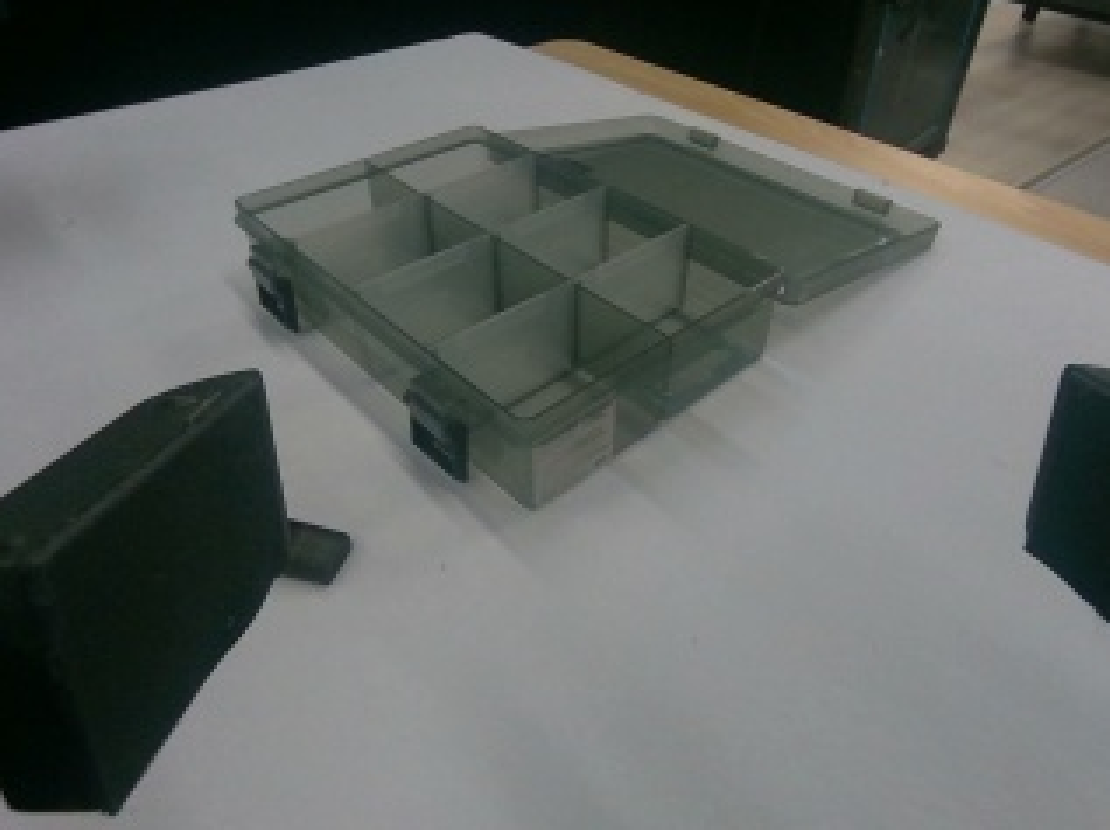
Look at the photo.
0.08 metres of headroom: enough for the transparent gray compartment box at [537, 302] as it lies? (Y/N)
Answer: Y
